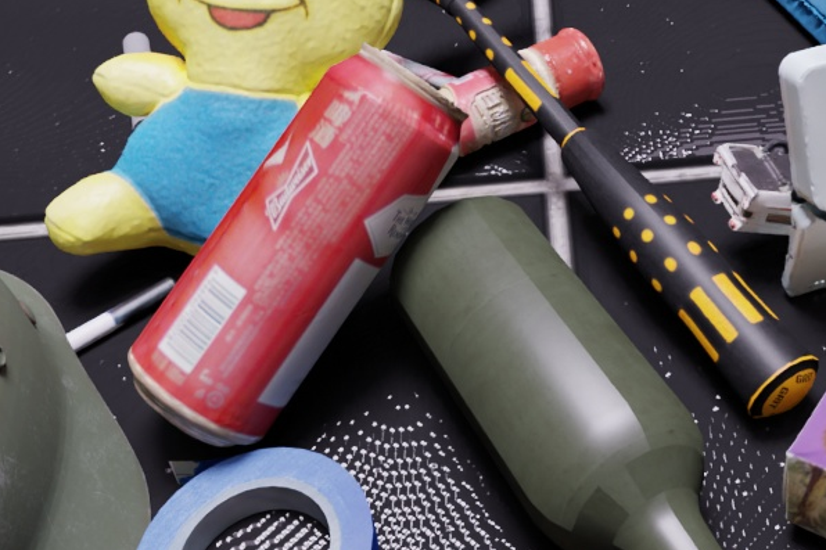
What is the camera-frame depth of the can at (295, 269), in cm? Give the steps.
Edges: (419, 76), (173, 425)
Actual size parallel to the image plane ≈ 17.9 cm
Apparent size = √((419 − 173)² + (425 − 76)²) = 427 px
Focal length ≈ 1270 px
Distance = focal length × actual size / apparent size = 1270 × 17.9 / 427 = 53.2 cm
